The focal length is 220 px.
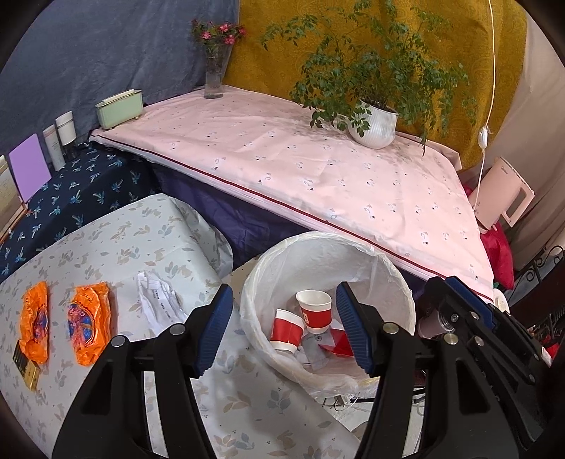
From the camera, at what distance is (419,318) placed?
54.9 centimetres

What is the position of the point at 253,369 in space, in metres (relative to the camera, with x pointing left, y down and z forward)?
(0.034, 0.159, 0.209)

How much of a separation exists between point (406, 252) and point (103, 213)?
832 millimetres

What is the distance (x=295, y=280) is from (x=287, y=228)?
25.6cm

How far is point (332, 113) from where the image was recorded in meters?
0.535

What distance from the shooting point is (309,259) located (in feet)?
1.273

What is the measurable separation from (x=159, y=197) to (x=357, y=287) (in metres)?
0.439

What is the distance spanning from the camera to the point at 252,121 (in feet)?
2.099

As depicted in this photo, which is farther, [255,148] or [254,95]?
[254,95]

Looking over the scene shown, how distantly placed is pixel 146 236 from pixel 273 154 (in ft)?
1.082

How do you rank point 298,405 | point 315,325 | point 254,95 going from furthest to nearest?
point 254,95, point 315,325, point 298,405

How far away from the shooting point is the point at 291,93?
0.595 metres

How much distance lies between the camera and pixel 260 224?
0.700 meters

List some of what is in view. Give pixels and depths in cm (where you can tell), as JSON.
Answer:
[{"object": "floral-cloth table", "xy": [105, 247], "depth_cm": 28.7}, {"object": "small gold packet", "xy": [26, 365]}, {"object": "red box", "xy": [337, 344], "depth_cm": 39.6}, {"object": "white lined trash bin", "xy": [395, 278], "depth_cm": 31.7}]

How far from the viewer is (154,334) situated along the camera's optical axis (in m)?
0.217

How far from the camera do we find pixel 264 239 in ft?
2.406

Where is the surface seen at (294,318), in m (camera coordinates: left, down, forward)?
(-0.023, 0.187, 0.430)

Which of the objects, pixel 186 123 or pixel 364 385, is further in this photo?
pixel 186 123
